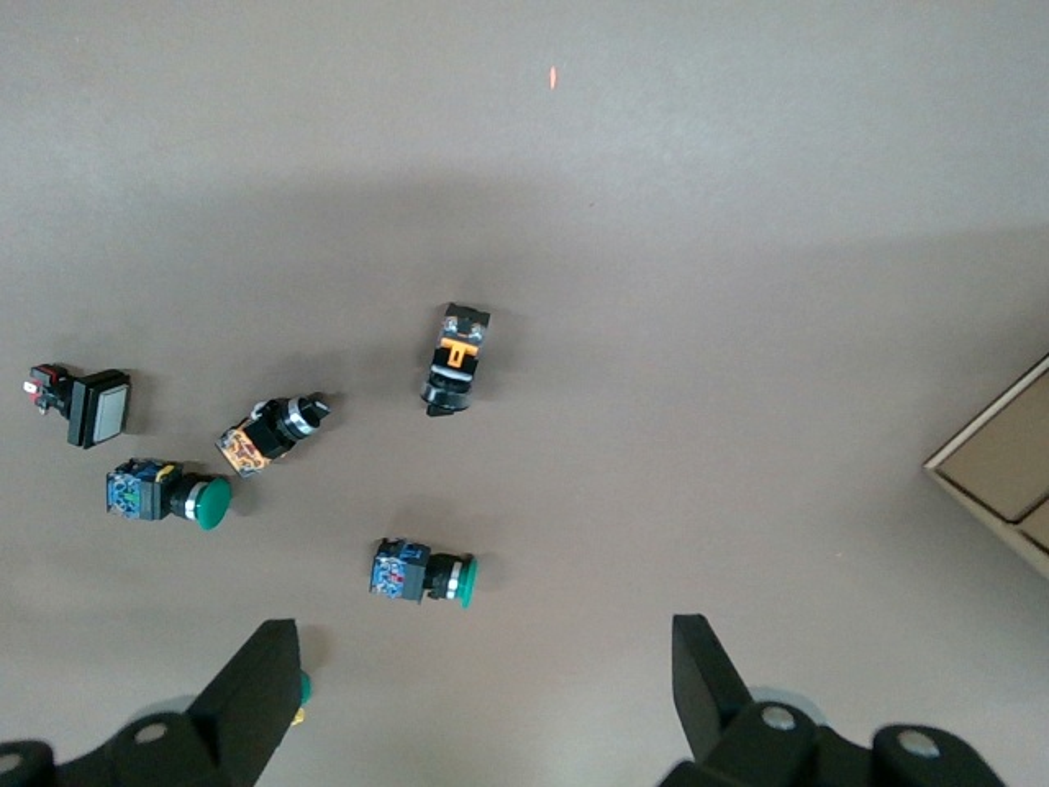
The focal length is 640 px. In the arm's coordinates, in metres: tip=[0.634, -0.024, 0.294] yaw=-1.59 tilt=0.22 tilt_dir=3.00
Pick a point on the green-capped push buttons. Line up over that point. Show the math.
Green-capped push buttons: at (425, 574)
Going straight down, the gripper lands at: (519, 343)
Error right in the picture ≈ -0.073 m
Error up in the picture ≈ -0.175 m
Picture right, in the arm's axes = (cos(yaw), sin(yaw)) = (cos(-1.59), sin(-1.59)) = (-0.019, -1.000)
Picture up, in the arm's axes = (-sin(yaw), cos(yaw)) = (1.000, -0.019)
Move = error right × picture right + error up × picture up = -0.073 × (-0.019, -1.000) + (-0.175) × (1.000, -0.019) = (-0.174, 0.076) m
Target = tip + move = (0.634, -0.024) + (-0.174, 0.076) = (0.460, 0.052) m
Distance to move = √((-0.174)² + 0.076²) = 0.190 m
Lined up before the move (within 0.02 m)? 0.190 ≥ 0.02, so no
